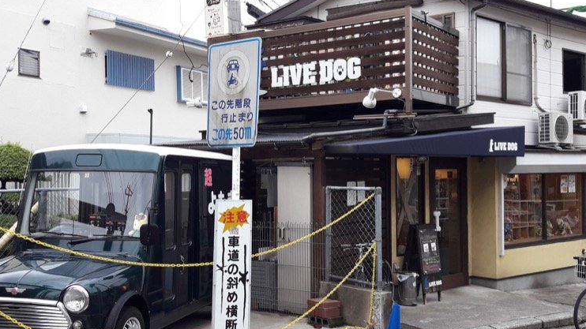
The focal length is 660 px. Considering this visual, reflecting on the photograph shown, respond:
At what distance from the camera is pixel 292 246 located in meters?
10.0

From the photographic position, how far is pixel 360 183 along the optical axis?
10699 millimetres

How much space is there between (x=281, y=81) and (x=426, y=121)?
301cm

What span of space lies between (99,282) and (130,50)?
39.8 ft

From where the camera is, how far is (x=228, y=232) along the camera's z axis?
6792mm

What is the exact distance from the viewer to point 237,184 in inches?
269

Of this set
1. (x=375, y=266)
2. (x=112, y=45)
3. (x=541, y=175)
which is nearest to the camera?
(x=375, y=266)

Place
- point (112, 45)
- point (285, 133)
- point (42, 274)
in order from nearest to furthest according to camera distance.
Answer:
point (42, 274) < point (285, 133) < point (112, 45)

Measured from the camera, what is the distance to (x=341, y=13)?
13.0 metres

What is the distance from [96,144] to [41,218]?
1.15 meters

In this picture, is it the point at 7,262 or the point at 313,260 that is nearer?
the point at 7,262

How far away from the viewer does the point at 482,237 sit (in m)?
12.5

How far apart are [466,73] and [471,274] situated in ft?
12.7

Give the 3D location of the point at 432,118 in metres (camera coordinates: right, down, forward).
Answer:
(2.15, -0.71, 10.17)

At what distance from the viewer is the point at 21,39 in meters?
15.7

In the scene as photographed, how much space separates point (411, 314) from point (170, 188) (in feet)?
14.2

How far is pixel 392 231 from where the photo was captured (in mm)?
11177

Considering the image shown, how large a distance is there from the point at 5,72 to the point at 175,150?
833cm

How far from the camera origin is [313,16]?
13.7m

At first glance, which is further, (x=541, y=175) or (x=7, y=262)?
(x=541, y=175)

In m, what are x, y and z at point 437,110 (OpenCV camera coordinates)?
(2.53, -0.95, 11.51)

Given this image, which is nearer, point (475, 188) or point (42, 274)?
point (42, 274)

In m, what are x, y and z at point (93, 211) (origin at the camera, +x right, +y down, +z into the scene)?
(-2.47, 0.58, 8.23)
